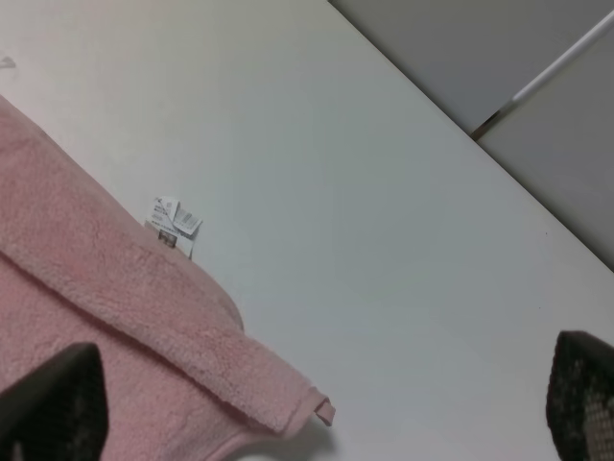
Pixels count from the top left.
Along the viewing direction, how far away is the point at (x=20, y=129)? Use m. 0.280 m
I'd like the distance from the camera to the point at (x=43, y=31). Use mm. 328 mm
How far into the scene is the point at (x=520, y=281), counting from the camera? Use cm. 38.5 cm
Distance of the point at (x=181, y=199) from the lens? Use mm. 325 mm
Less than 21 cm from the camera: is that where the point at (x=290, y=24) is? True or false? false
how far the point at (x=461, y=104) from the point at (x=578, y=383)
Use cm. 32.8 cm
